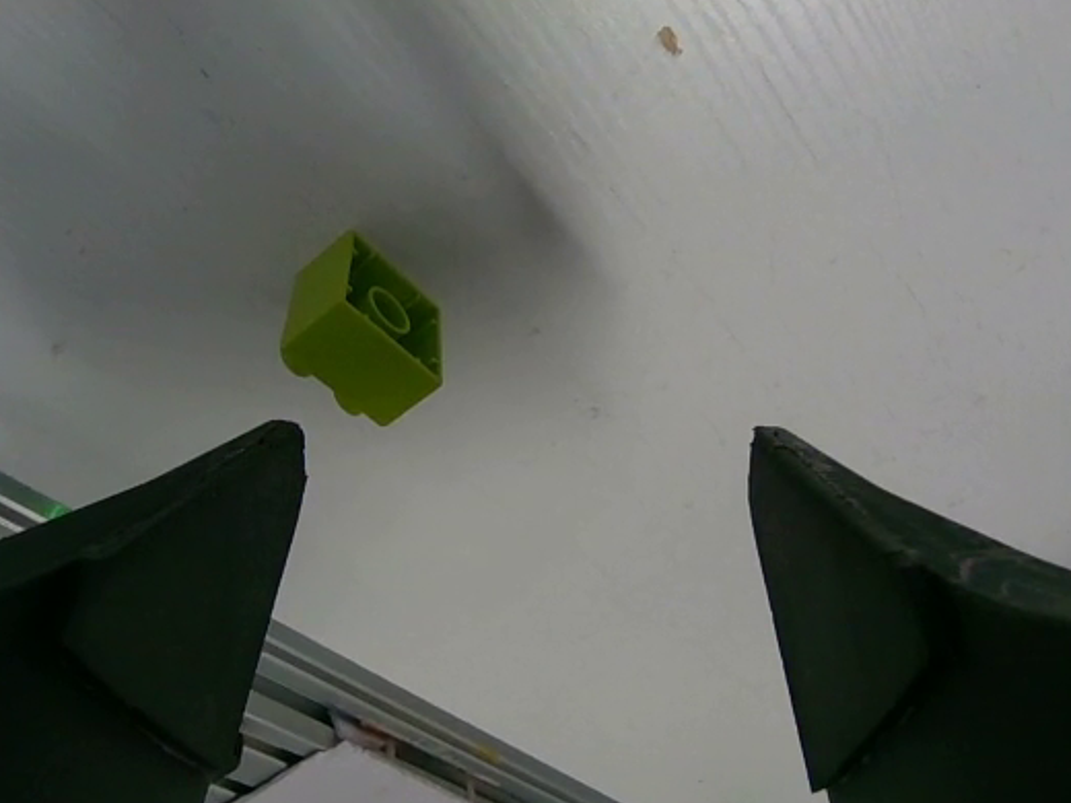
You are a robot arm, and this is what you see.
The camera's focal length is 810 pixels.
Q: Give me the width of the square lime-green brick at (363, 332), please. (Unit: m) Answer in JSON.
A: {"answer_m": 0.042}
Q: Camera distance of the square lime-green brick at (363, 332), in m? Answer in JSON.
A: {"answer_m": 0.174}
